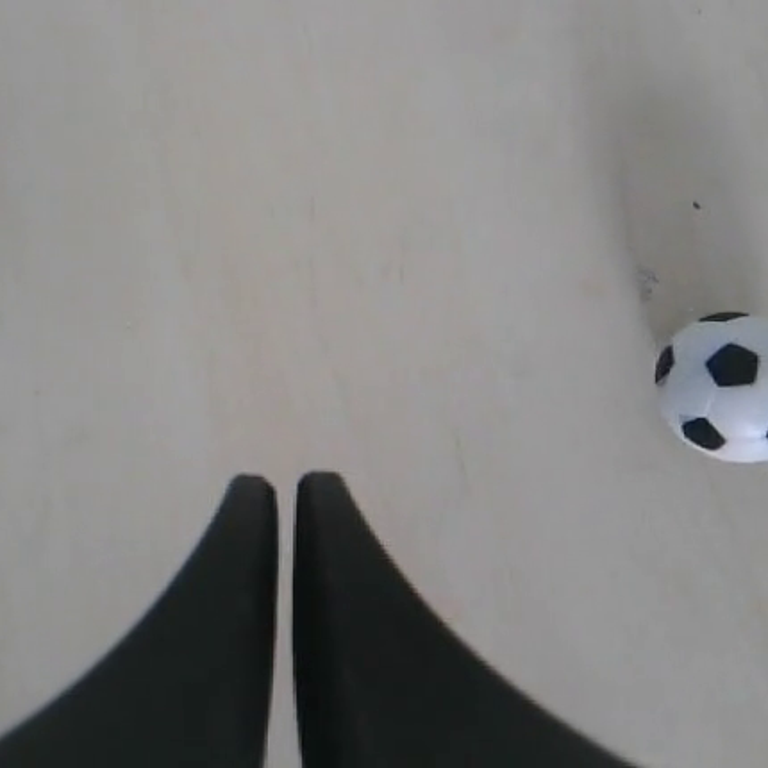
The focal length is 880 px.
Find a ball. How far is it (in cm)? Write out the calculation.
Pixel: (734, 375)
Endpoints: (739, 313), (739, 461)
Size in pixels = 461 − 313 = 148 px
Physical size ≈ 3.3 cm
Distance = focal length × physical size / size in pixels = 880 × 3.3 / 148 = 19.6 cm
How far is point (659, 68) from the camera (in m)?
0.239
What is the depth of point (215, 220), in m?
0.277
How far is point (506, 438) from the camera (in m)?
0.240
